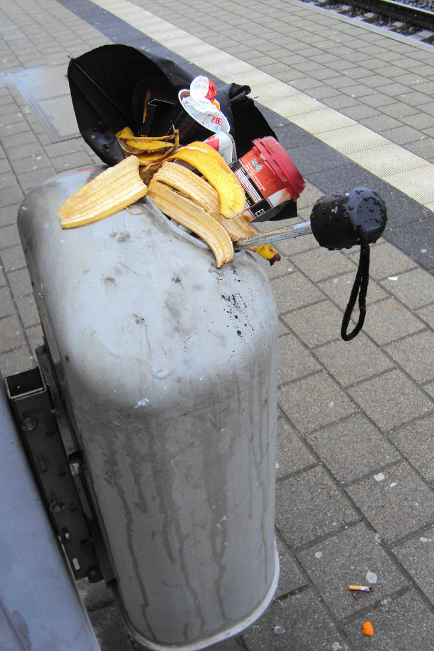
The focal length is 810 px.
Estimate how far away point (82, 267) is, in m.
0.98
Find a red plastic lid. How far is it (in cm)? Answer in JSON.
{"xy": [281, 164], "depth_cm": 109.7}
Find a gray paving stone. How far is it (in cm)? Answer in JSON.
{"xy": [351, 571], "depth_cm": 151.6}
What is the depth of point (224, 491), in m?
1.09
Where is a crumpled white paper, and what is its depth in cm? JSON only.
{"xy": [204, 106], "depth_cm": 113.0}
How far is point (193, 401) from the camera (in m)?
0.97
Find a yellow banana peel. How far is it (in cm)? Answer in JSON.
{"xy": [104, 194], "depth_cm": 104.1}
